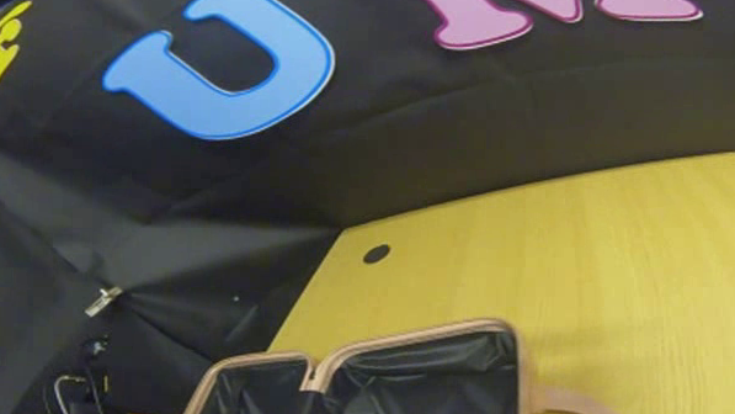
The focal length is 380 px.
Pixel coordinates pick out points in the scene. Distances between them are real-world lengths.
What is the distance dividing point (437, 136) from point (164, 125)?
1.443 ft

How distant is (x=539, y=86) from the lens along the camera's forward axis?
46.2 centimetres

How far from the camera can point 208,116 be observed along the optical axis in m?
0.552

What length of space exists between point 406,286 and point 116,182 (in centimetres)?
53.7

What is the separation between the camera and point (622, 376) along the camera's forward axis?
0.823 feet

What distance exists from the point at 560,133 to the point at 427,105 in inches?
8.10

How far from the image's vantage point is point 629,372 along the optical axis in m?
0.249

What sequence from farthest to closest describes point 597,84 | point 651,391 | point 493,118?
1. point 493,118
2. point 597,84
3. point 651,391

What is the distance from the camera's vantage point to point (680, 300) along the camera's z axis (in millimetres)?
280

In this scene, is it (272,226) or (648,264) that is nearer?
(648,264)

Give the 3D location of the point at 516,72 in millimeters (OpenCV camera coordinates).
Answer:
(194, -238, 456)

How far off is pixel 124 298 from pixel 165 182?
284 millimetres

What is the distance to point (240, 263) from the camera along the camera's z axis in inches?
27.77

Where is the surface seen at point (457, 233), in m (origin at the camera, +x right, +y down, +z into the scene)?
(0.142, 0.044, 0.587)

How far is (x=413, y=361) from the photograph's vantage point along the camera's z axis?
0.309m

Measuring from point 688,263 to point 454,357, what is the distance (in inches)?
12.65

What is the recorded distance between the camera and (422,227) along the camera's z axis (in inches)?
25.69

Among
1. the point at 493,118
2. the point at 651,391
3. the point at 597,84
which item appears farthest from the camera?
the point at 493,118

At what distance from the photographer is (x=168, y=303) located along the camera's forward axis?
2.199ft

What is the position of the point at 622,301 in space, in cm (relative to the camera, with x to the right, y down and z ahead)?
(27.9, 9.2, 32.6)

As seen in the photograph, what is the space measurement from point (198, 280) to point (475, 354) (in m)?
0.591

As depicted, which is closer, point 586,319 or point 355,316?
point 586,319

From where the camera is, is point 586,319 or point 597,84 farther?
point 597,84
